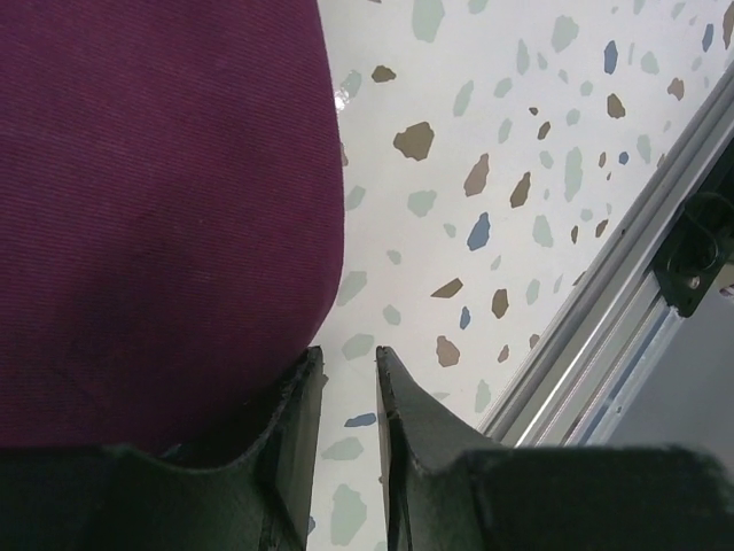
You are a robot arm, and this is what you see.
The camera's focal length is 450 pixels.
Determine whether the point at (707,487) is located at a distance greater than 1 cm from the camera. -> yes
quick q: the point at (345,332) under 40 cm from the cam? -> yes
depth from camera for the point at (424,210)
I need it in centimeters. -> The camera is 19.2 cm from the point at (424,210).
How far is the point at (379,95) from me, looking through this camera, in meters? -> It's 0.168 m away.
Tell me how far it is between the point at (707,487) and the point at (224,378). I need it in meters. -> About 0.114 m.
